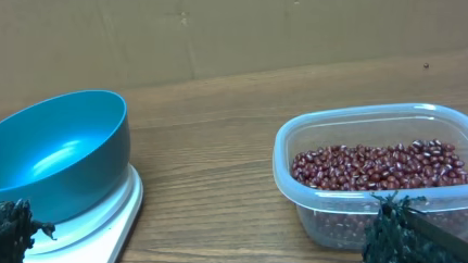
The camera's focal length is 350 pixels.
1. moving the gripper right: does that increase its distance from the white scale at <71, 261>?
yes
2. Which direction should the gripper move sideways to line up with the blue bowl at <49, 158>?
left
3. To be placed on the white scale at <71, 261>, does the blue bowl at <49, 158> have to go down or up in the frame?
down
